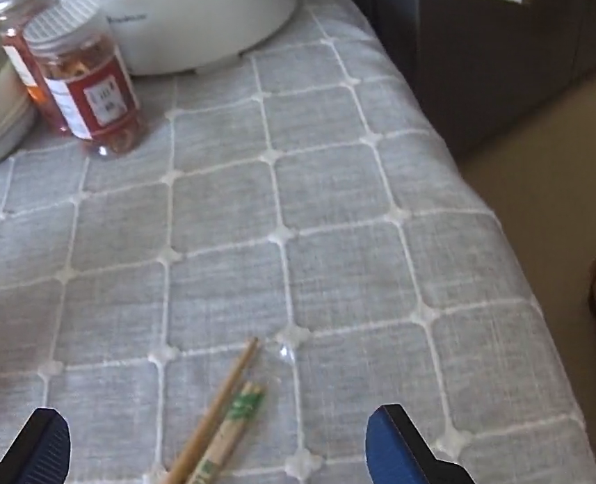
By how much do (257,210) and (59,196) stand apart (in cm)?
16.3

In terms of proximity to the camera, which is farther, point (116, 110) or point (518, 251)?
point (518, 251)

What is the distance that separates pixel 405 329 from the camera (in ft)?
0.879

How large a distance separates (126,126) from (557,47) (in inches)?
28.22

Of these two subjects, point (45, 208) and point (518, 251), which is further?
point (518, 251)

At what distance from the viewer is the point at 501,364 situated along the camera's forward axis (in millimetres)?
247

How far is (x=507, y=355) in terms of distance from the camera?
249 mm

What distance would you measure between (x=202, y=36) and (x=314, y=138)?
14.0 cm

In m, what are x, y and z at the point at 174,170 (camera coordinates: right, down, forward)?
(-0.090, -0.053, 0.366)

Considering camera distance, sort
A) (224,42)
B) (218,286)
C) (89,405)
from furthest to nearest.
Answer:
(224,42), (218,286), (89,405)

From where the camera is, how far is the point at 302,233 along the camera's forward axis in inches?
12.52

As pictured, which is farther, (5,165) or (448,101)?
(448,101)

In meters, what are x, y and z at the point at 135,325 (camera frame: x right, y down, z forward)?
(-0.096, 0.050, 0.290)

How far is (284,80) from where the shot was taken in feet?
1.371

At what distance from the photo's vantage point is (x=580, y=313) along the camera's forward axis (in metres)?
0.590

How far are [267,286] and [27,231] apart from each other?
19.6 centimetres

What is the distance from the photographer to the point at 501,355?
0.249 meters

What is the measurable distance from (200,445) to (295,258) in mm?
124

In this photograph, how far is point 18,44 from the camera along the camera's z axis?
333mm

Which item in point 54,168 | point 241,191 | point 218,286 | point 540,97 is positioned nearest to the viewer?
point 218,286

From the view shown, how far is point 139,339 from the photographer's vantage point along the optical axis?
0.928ft

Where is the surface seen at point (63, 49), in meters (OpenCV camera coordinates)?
(-0.156, -0.135, 0.306)

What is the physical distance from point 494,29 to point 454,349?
0.514 m
